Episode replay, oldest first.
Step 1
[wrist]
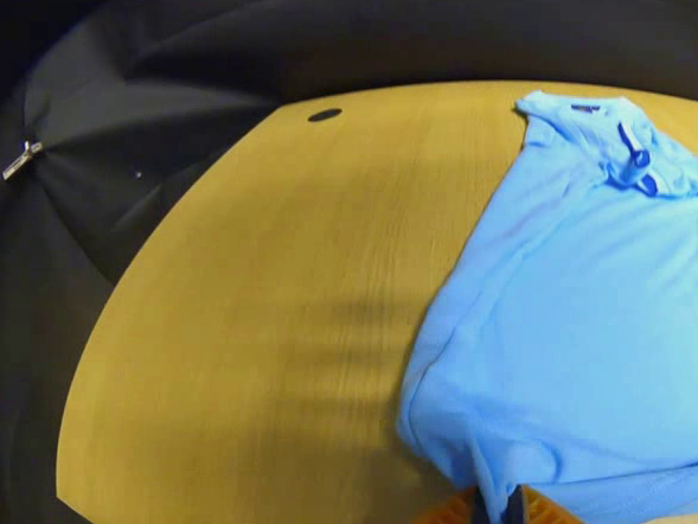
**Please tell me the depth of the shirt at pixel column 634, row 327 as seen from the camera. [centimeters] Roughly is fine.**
About 16 cm.

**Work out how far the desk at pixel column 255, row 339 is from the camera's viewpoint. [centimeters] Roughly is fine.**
About 25 cm.

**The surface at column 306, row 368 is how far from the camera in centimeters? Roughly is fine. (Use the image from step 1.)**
About 22 cm.

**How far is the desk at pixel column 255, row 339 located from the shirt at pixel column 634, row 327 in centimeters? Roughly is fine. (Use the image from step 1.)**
About 24 cm.

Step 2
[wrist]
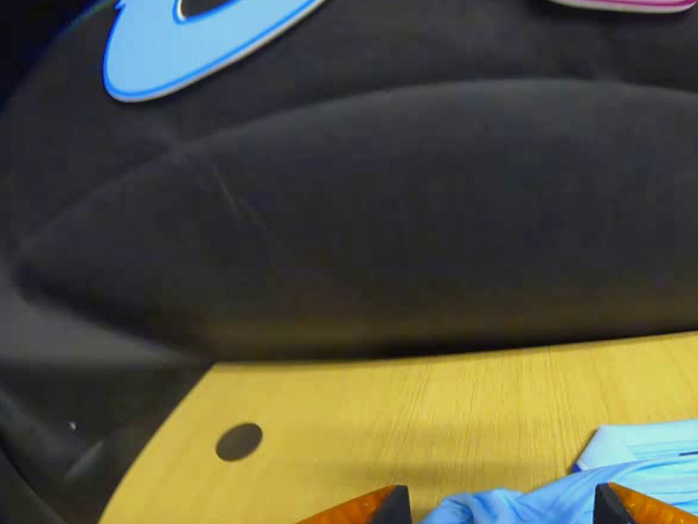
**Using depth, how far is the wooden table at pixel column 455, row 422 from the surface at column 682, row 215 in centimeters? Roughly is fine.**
About 25 cm.

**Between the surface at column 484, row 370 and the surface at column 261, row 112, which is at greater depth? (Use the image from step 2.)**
The surface at column 484, row 370.

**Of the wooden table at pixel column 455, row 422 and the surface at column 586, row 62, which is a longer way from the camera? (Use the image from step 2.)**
The wooden table at pixel column 455, row 422.

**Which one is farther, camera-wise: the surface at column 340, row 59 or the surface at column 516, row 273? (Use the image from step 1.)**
The surface at column 340, row 59.

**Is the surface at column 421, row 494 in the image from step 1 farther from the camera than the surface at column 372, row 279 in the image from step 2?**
No.

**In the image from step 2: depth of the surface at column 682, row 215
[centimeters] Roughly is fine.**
About 19 cm.

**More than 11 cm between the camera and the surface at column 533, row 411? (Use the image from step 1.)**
Yes.

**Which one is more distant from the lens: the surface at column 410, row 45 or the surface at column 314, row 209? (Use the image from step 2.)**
The surface at column 314, row 209.

